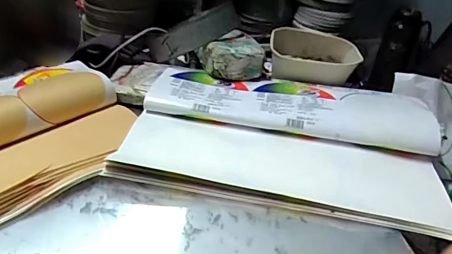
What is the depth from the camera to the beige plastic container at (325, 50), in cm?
80.0
